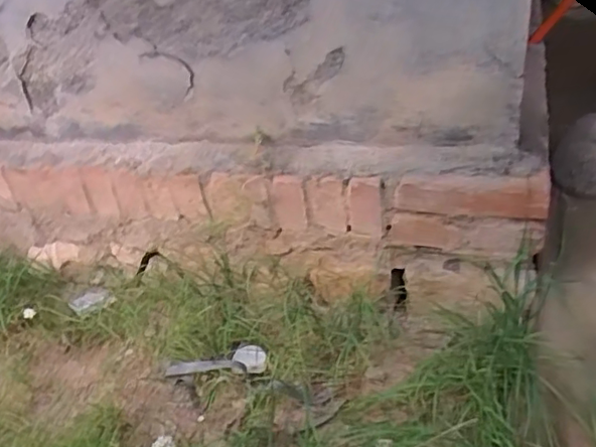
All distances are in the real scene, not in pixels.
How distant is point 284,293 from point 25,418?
1.576 ft

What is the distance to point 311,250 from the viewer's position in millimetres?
1106

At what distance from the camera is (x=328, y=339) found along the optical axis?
106.0 cm

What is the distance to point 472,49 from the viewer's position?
851 millimetres

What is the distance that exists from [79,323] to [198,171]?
0.39 meters

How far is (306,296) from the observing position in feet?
3.72

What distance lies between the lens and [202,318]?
1.09 m

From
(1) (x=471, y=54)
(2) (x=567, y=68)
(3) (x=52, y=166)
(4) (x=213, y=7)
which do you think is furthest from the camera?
(3) (x=52, y=166)

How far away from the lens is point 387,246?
3.412 feet

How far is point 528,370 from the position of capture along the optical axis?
90.3 cm

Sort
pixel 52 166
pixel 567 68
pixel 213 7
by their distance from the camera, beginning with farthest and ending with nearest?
pixel 52 166
pixel 567 68
pixel 213 7

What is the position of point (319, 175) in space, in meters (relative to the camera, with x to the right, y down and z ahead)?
(0.035, -0.077, 1.008)

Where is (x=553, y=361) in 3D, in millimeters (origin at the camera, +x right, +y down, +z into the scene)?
(358, 194, 889)

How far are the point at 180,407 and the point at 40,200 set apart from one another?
0.52 m

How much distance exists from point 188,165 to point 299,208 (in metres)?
0.22

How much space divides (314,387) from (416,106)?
47.5cm

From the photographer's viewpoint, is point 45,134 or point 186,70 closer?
point 186,70

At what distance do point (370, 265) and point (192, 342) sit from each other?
338 millimetres

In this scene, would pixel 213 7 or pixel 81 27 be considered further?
pixel 81 27

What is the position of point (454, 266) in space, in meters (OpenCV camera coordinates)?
(0.252, 0.069, 1.017)

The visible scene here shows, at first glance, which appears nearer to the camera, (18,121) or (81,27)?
(81,27)

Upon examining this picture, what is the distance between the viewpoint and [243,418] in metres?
0.98

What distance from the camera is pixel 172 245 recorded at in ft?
3.92
